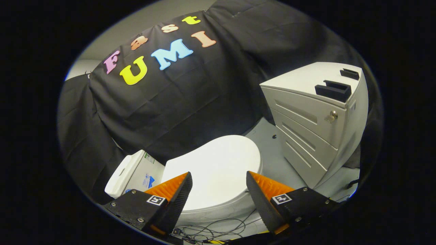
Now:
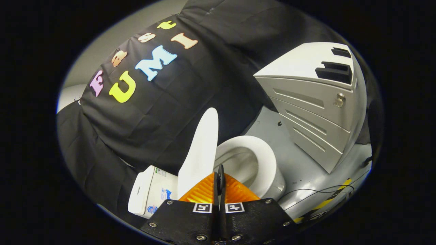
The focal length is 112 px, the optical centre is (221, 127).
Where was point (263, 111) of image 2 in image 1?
[261, 122]
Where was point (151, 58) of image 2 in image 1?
[168, 48]
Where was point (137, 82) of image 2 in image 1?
[149, 68]
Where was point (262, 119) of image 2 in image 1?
[258, 130]
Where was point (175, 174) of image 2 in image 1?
[163, 163]
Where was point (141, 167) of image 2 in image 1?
[129, 151]
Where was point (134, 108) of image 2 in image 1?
[139, 92]
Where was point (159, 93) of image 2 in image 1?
[167, 83]
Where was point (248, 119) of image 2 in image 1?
[245, 127]
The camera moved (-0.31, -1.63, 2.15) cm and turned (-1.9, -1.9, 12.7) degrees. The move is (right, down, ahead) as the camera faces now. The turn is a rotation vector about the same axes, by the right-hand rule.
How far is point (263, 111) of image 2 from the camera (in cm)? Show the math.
Match in image 1: (261, 122)
Lens distortion: small
Corrected for the turn = (261, 122) rotated by (1.9, 1.9, -12.7) degrees = (263, 109)
Disparity in y = 109 - 111 = -2 px, too small to triangulate
Estimated depth ≈ 117.7 cm
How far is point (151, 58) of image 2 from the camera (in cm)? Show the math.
Match in image 1: (168, 48)
Lens distortion: too large to triangulate
Estimated depth ≈ 72.4 cm
